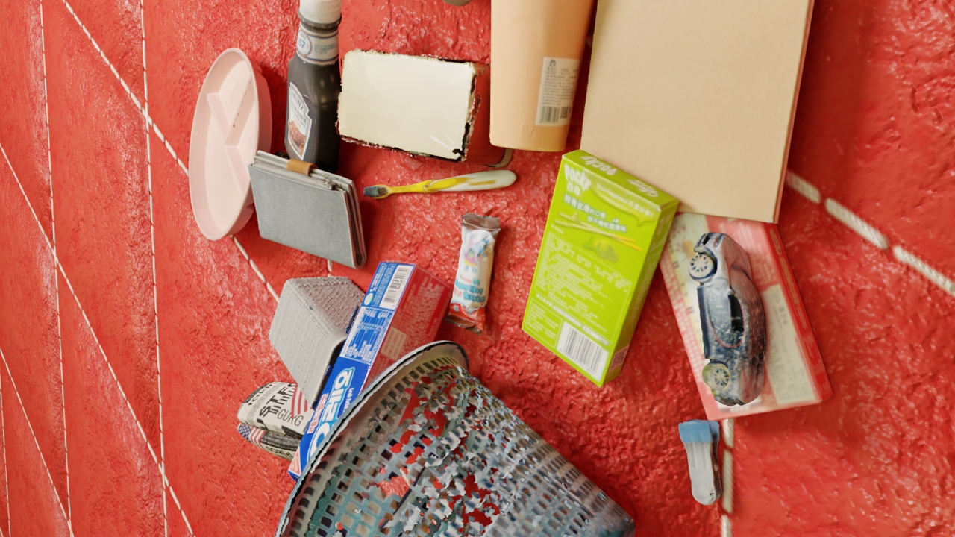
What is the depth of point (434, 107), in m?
0.556
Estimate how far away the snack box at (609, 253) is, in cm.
49.6
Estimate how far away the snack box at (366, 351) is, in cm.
60.2
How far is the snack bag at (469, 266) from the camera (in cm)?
59.9
